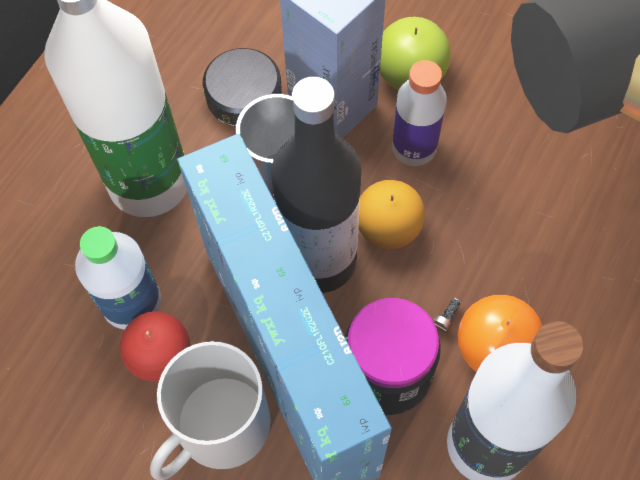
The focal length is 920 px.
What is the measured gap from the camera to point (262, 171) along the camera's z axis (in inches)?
34.57

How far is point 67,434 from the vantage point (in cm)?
86.8

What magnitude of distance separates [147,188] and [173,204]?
0.189 ft

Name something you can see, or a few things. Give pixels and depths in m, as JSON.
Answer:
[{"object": "bottle", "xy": [419, 115], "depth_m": 0.893}]

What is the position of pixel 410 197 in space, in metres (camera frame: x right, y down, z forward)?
(0.089, -0.042, 0.899)

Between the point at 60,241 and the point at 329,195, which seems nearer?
the point at 329,195

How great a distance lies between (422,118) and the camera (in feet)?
2.94

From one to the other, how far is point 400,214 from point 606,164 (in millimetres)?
251

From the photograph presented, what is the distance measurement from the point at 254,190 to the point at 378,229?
18.6cm

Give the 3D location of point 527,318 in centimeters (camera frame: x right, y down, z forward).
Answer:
(18.9, 7.2, 83.6)

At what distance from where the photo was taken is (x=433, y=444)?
859 mm

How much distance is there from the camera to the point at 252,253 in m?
0.72

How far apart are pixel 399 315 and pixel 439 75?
23.4 centimetres

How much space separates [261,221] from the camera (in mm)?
737

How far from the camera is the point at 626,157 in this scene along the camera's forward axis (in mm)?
982

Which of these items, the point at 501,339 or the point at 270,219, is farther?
the point at 501,339

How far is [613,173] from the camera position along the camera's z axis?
97.5cm

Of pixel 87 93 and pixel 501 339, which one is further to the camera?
pixel 501 339
